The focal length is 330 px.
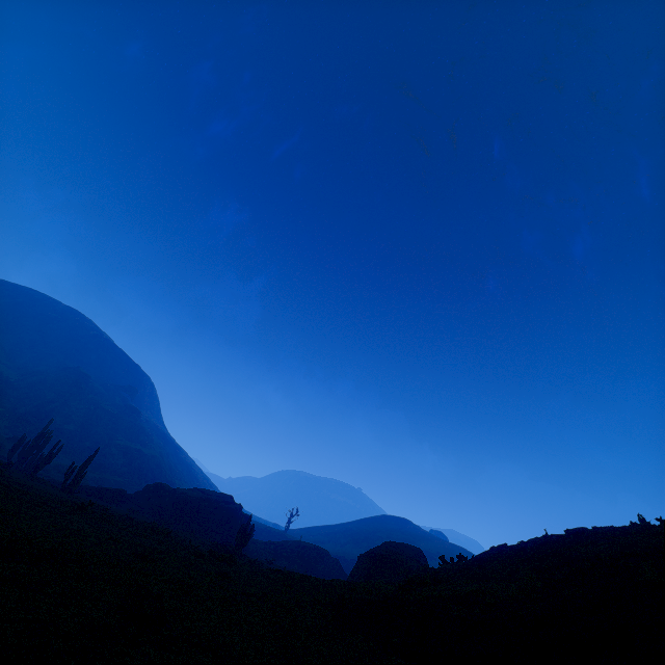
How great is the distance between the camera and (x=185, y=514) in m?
35.9

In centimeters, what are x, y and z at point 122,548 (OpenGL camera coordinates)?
(-625, -641, -988)

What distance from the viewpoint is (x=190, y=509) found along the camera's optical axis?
3622 centimetres

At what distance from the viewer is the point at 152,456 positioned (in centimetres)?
7269

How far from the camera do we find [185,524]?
35156mm

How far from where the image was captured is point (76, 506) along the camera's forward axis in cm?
1677

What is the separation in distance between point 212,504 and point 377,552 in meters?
23.2

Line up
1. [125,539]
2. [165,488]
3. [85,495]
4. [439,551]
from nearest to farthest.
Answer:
[125,539] → [85,495] → [165,488] → [439,551]

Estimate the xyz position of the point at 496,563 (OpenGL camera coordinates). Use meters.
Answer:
(5.70, -8.06, -11.59)

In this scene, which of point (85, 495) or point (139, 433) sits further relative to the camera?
point (139, 433)

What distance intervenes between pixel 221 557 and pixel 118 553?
7292 millimetres

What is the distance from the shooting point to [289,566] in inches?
1602

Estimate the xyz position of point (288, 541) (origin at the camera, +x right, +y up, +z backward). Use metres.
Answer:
(-6.31, -29.91, -47.50)

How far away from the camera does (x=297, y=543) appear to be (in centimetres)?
4669

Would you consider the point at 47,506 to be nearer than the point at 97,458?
Yes

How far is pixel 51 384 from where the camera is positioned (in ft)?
238

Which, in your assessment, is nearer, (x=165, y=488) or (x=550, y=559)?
(x=550, y=559)

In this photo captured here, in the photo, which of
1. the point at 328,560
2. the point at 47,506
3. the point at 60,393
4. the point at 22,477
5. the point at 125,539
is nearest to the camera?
the point at 125,539

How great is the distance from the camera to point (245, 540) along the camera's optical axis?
1037 inches

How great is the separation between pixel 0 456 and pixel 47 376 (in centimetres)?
4099

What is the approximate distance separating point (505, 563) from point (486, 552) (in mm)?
2033

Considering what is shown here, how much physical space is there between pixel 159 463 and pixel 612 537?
81.2m

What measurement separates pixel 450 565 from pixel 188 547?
13.4 m
